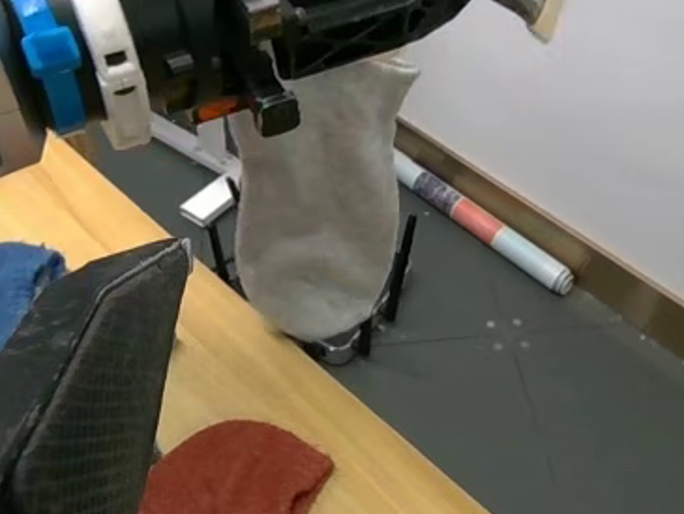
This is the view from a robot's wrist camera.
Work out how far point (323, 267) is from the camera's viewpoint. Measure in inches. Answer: 13.8
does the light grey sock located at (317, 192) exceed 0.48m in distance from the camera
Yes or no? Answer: No.
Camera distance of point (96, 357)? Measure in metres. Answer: 0.075
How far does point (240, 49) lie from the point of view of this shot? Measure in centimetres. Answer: 18.8
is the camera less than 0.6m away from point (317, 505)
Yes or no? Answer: Yes.
